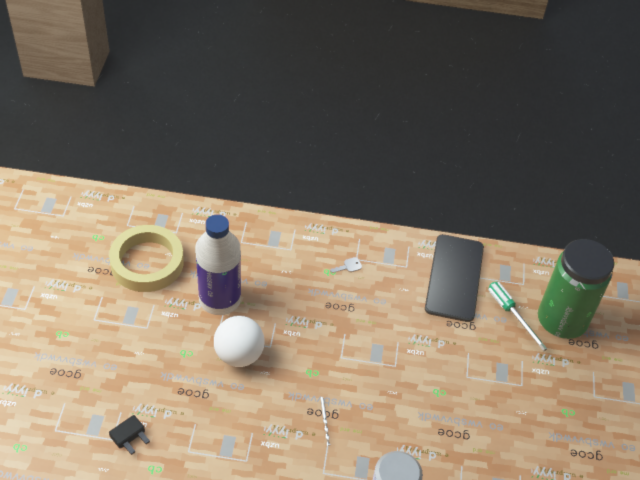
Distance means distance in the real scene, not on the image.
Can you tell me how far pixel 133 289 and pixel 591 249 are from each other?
0.625 m

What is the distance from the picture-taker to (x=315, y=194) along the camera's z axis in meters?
2.431

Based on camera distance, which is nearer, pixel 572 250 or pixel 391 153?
pixel 572 250

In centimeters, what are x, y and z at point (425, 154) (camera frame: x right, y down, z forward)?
(27.1, -21.9, 253.8)

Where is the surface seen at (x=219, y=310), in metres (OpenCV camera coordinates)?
(-0.138, 0.097, 1.360)

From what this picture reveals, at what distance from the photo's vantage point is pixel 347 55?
9.064 ft

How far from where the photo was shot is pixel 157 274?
137.7cm

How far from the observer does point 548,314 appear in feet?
4.445

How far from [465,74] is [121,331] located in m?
1.656

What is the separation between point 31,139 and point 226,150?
1.611 feet

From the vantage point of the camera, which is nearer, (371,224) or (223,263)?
(223,263)

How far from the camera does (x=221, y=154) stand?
2.498 meters

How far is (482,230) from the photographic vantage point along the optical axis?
238.8 cm

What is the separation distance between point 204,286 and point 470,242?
0.406 m

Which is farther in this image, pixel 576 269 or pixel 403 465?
pixel 576 269

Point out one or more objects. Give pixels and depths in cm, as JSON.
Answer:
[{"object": "bottle", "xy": [218, 267], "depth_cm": 128.4}, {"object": "ball", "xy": [239, 341], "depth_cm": 127.1}]

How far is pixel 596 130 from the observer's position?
262.9cm

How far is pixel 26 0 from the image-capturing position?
95.65 inches
